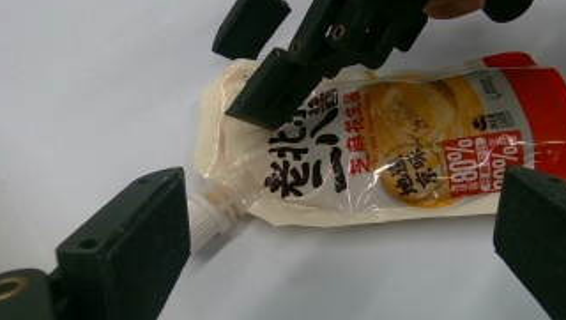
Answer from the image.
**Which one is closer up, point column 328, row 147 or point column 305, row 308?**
Going with point column 305, row 308.

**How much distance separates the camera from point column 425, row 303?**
Roughly 5 in.

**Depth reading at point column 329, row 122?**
Roughly 7 in from the viewpoint.

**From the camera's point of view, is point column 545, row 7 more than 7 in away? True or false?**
True.

